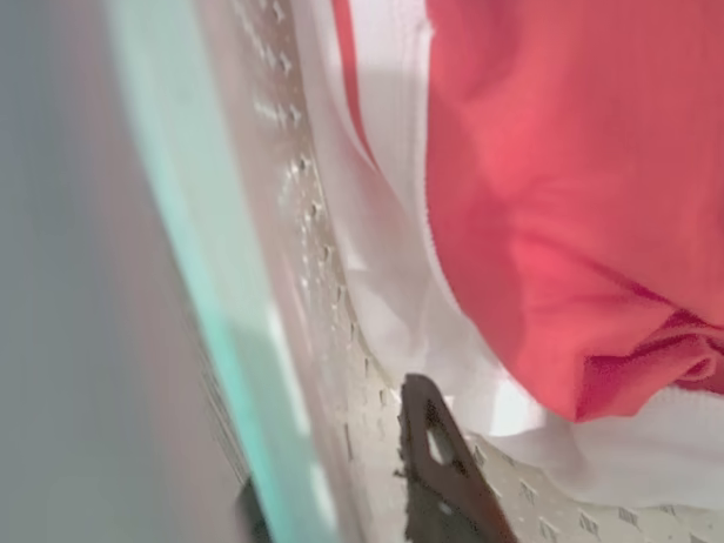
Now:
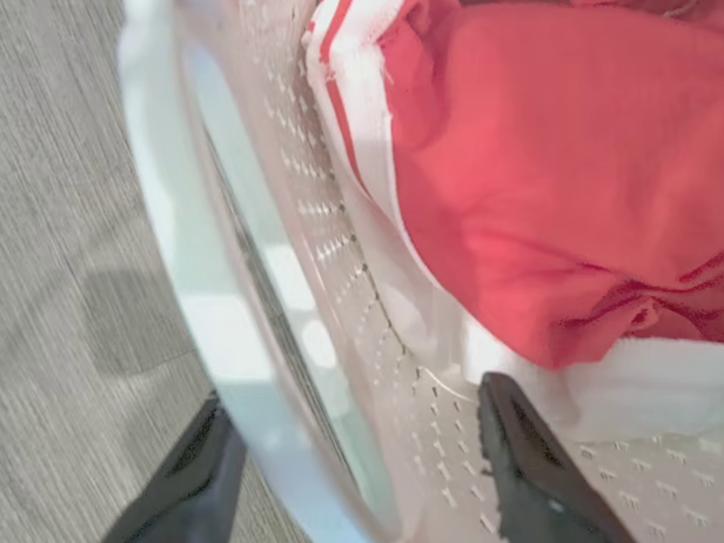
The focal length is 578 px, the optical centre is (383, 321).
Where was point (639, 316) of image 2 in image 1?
moved
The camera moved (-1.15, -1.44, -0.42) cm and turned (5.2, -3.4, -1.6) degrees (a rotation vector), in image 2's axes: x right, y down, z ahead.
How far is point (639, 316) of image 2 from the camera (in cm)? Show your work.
In image 1: it moved, so can't triangulate
Depth by eye ≈ 19.9 cm
